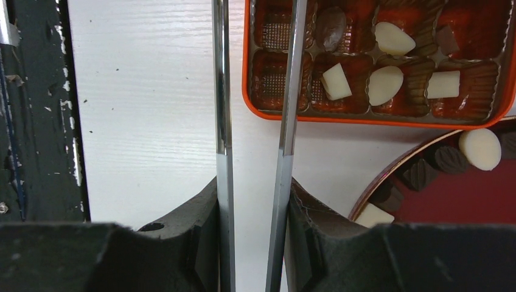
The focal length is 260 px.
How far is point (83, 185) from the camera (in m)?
0.255
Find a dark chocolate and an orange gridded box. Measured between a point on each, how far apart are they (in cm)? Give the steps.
Dark chocolate: at (330, 22), depth ≈ 19.6 cm
Orange gridded box: at (479, 19), depth ≈ 18.5 cm
Offset across the image ≈ 10.2 cm
Depth offset = 19.6 - 18.5 = 1.1 cm
Total distance = sqrt(offset across the image^2 + depth offset^2) = sqrt(10.2^2 + 1.1^2) = 10.3 cm
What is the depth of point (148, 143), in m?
0.247
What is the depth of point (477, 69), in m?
0.189
